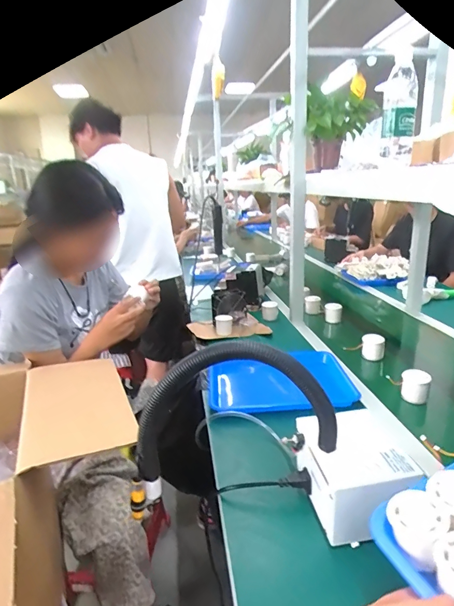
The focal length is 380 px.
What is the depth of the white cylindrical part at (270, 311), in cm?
138.2
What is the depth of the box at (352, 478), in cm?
59.1
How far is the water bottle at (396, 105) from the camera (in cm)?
78.6
